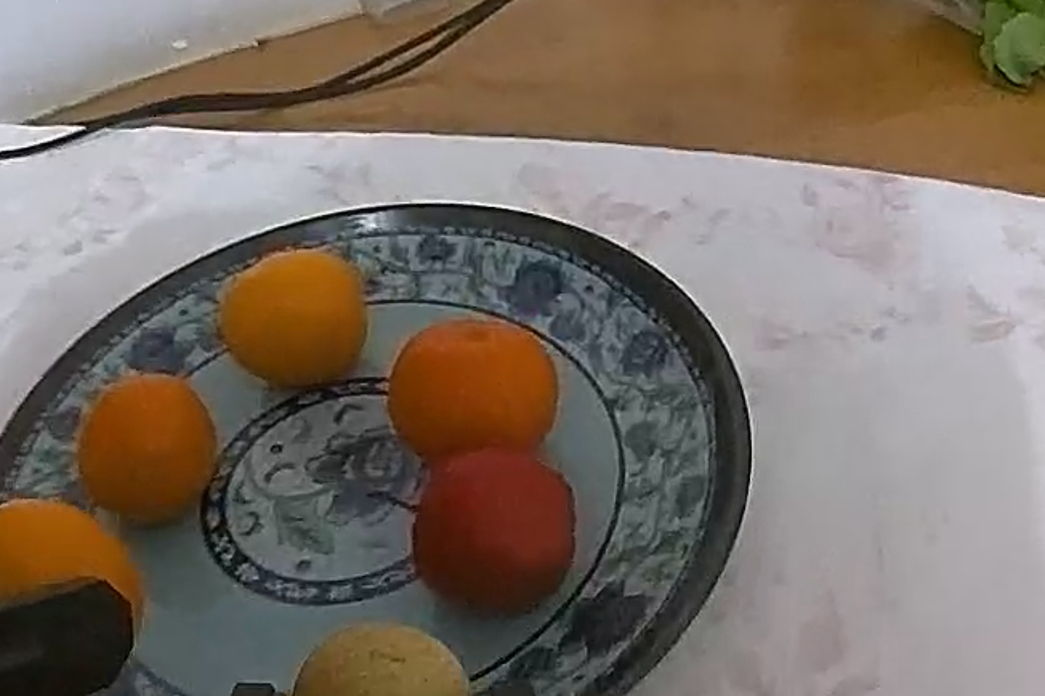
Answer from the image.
Q1. Turning the image 90 degrees clockwise, in which half would the orange seen at (40, 562) land, top or bottom?
A1. top

Q2. If this photo were printed as a transparency, would the orange seen at (40, 562) appear on the left or right when viewed face-up?
A2. left

